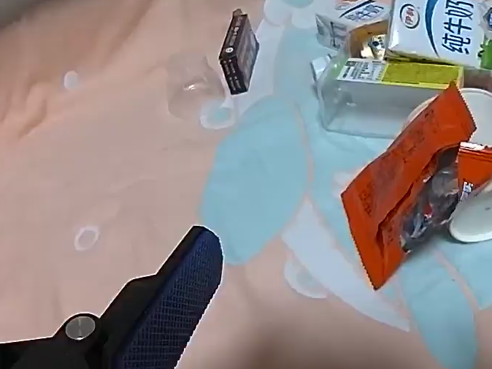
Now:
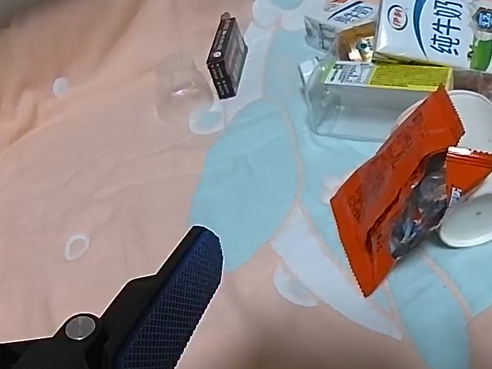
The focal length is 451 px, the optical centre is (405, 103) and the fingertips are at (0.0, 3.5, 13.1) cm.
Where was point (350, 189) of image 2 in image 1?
[361, 184]
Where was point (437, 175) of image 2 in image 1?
[449, 170]
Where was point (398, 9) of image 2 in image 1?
[410, 8]
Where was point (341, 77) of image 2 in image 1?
[353, 74]
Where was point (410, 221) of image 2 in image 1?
[420, 215]
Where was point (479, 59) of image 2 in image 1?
[490, 58]
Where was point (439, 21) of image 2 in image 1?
[451, 20]
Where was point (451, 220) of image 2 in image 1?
[461, 215]
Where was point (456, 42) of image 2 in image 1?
[467, 41]
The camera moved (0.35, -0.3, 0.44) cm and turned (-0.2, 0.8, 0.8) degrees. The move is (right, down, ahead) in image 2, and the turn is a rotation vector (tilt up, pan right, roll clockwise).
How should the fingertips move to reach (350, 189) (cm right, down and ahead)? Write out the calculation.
Match in image 1: (361, 184)
Lens distortion: small
With the camera's turn undone = (361, 184) rotated by (0.2, -0.8, -0.8) degrees = (356, 183)
Shift in x = 356 − 350 = 6 px, too small to triangulate
Depth by eye ≈ 29.6 cm
Right of the camera ≈ -3.7 cm
Down from the camera ≈ 5.8 cm
Offset = (right, down, depth) − fingertips = (-3.7, 5.8, 29.6) − (0.0, 3.5, 13.1) = (-3.7, 2.3, 16.5) cm
Would the fingertips close on that exact spot? no
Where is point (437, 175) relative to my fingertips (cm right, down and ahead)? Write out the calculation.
Match in image 1: (449, 170)
Lens distortion: small
With the camera's turn undone = (449, 170) rotated by (0.2, -0.8, -0.8) degrees = (444, 168)
Shift in x = 444 − 437 = 7 px, too small to triangulate
Depth by eye ≈ 22.6 cm
Right of the camera = (x − centre x) × depth / focal length = (437 − 405) × 22.6 / 451 = 1.6 cm
Down from the camera = (y − centre y) × depth / focal length = (175 − 103) × 22.6 / 451 = 3.6 cm
Offset = (right, down, depth) − fingertips = (1.6, 3.6, 22.6) − (0.0, 3.5, 13.1) = (1.6, 0.1, 9.5) cm
Would the fingertips close on that exact spot? no
